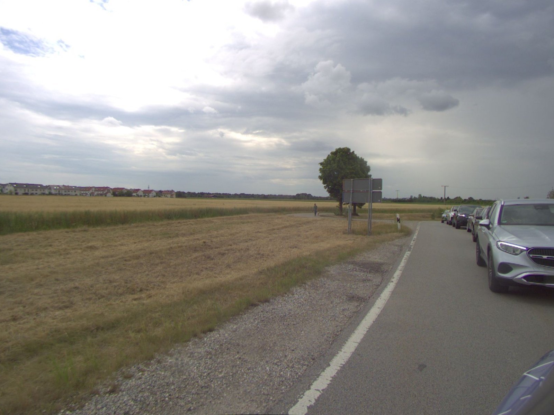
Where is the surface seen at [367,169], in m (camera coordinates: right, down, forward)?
(12.93, -5.28, 49.82)

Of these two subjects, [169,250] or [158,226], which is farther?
[158,226]

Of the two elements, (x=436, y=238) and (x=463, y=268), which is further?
(x=436, y=238)

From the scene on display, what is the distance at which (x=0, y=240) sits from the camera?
36.2 feet

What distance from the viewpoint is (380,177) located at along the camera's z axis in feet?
60.1

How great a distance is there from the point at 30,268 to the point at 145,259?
8.31 feet

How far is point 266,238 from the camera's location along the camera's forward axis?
14976 mm

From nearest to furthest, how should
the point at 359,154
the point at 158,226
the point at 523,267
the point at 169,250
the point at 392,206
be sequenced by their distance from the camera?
the point at 523,267 → the point at 169,250 → the point at 158,226 → the point at 359,154 → the point at 392,206

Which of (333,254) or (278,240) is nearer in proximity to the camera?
(333,254)

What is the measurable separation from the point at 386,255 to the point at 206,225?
41.5ft

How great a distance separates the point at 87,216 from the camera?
18.7m

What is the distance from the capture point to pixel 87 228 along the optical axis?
16178mm

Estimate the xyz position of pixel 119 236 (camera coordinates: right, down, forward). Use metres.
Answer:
(-6.42, 1.15, 13.74)

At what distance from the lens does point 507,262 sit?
5692mm

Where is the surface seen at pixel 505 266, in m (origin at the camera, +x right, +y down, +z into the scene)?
(3.67, 0.91, 5.77)

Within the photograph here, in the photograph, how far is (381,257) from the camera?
32.3 ft

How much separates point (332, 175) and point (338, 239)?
31.4m

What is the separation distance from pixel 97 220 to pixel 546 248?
1980cm

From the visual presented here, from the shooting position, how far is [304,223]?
80.7ft

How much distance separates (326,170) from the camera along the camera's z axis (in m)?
41.9

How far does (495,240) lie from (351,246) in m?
5.60

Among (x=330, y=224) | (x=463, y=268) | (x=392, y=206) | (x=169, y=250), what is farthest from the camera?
(x=392, y=206)

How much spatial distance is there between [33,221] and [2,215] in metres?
1.33
